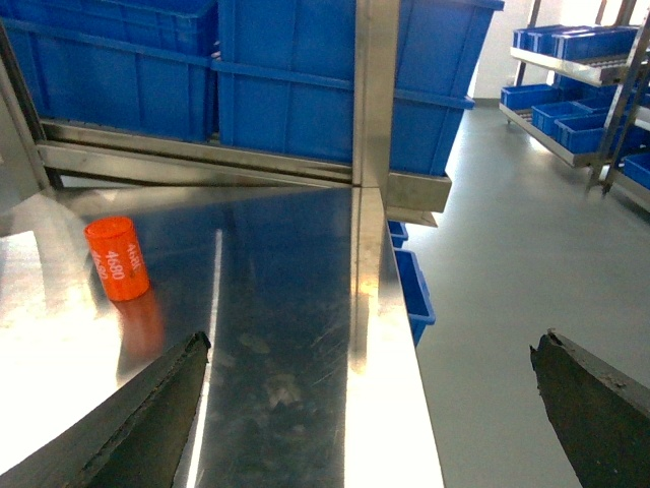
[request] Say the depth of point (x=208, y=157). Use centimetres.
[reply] The depth of point (x=208, y=157) is 77.1 centimetres.
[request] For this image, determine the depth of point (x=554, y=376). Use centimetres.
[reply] From the lens, point (x=554, y=376) is about 9.0 centimetres away.
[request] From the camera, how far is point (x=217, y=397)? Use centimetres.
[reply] Point (x=217, y=397) sits 34.2 centimetres from the camera.
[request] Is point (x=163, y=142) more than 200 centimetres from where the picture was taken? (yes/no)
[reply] no
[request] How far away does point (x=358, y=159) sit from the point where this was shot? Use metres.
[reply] Along the camera's viewing axis, point (x=358, y=159) is 0.717 metres out.
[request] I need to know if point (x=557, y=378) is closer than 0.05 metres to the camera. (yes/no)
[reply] no
